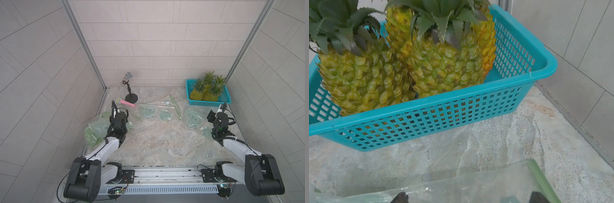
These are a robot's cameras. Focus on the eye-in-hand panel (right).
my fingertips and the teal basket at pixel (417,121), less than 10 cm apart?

no

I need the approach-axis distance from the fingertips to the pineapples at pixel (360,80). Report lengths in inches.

5.2 in

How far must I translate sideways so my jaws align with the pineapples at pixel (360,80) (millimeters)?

left: 135 mm

